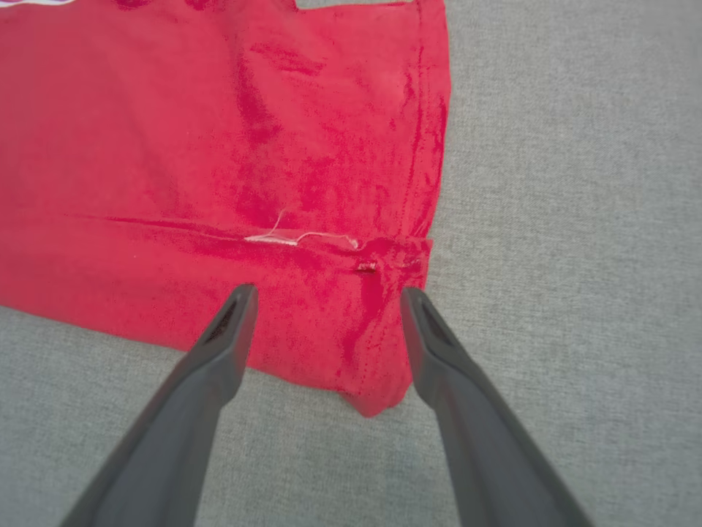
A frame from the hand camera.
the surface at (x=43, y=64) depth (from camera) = 24.2 cm.
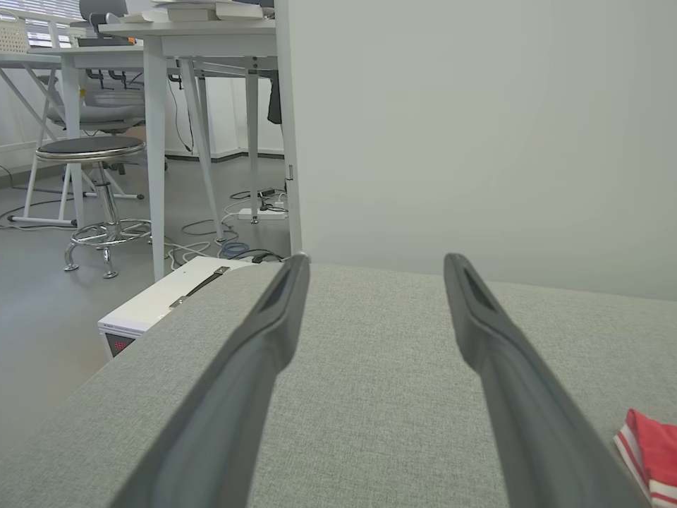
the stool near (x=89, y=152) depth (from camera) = 116.9 cm.
